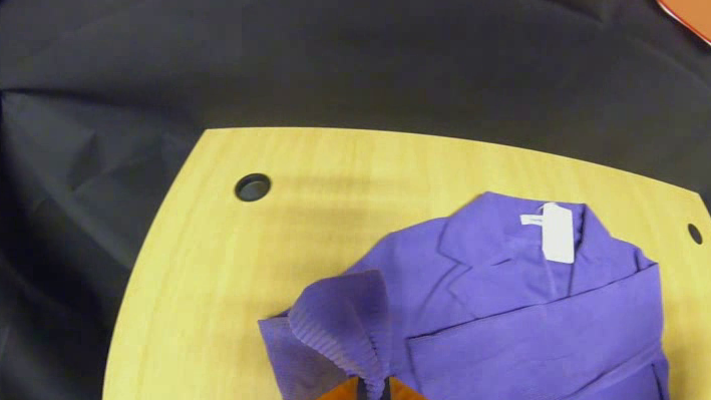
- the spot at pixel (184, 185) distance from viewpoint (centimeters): 50.7
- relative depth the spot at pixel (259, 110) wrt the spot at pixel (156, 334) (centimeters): 19.5
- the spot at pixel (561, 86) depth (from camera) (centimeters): 36.8
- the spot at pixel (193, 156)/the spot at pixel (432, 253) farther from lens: spot at pixel (193, 156)
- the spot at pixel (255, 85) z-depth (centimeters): 46.6
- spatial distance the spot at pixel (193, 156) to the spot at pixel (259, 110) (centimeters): 16.3
